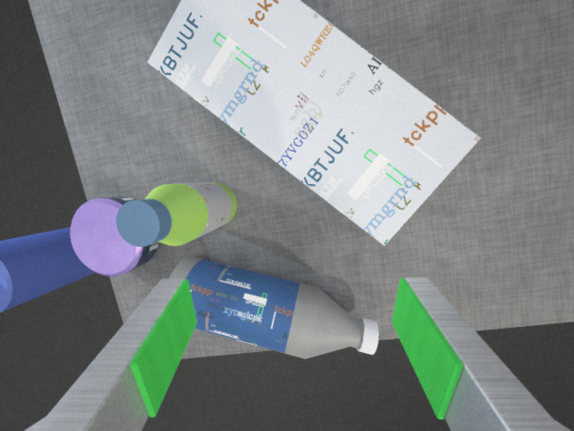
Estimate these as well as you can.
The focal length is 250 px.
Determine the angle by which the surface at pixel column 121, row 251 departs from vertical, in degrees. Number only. 90
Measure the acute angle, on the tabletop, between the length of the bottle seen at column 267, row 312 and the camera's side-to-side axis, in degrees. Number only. 11
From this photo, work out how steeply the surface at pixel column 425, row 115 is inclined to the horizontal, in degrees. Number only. 0
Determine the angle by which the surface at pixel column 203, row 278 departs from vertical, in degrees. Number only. 37
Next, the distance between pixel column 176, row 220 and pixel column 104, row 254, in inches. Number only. 5.9
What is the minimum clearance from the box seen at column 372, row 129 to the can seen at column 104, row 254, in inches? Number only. 5.2
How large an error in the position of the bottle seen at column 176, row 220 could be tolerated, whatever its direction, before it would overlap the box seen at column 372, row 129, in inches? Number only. 2.3
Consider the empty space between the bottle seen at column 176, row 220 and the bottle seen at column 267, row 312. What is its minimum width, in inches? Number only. 1.2
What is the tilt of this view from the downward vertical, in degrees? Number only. 11
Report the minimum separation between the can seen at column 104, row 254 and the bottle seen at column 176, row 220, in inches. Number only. 1.9
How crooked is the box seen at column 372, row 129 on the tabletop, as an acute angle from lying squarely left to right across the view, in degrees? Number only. 37
